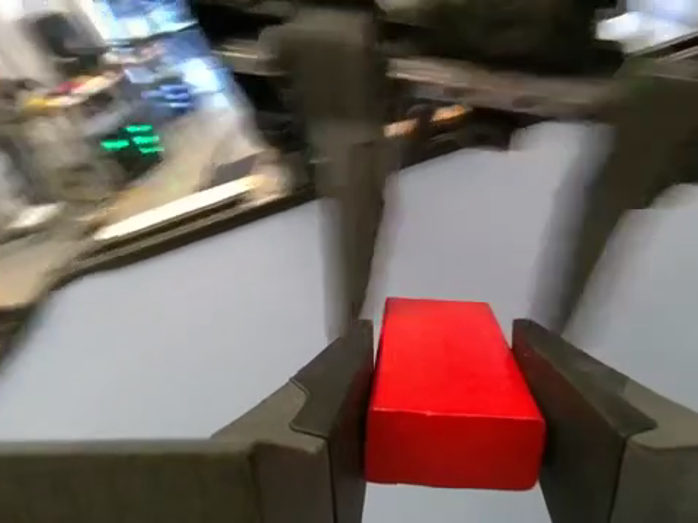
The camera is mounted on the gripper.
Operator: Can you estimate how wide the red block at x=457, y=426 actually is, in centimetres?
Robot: around 2.9 centimetres
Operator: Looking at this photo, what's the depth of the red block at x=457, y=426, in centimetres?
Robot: around 8.1 centimetres
